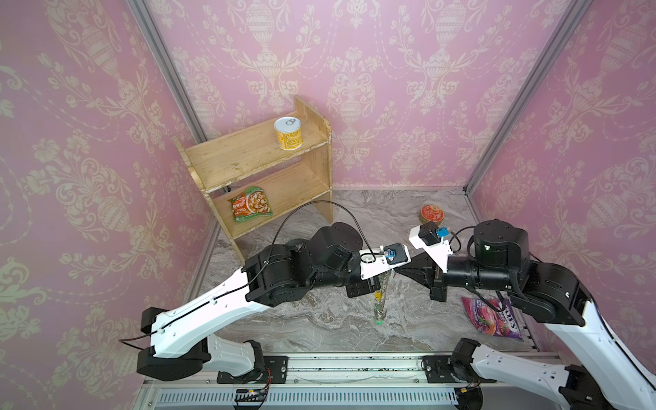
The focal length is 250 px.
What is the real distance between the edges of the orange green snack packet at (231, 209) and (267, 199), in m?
0.124
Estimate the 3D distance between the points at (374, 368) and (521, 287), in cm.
53.1
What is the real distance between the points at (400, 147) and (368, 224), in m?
0.360
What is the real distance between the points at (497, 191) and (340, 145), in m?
0.696
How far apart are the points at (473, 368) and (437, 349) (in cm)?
16.7
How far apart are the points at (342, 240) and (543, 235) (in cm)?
82.4
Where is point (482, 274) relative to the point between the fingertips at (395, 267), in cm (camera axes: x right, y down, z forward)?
12.4, -1.2, -10.5
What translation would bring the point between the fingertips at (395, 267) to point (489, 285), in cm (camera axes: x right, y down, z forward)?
13.5, 0.7, -10.7
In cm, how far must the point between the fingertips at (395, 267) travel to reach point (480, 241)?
19.0
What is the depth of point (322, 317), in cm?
84.9
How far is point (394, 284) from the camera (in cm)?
92.0
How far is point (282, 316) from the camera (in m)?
0.851
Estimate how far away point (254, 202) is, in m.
0.874
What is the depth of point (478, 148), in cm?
109.9
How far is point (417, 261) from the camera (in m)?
0.496
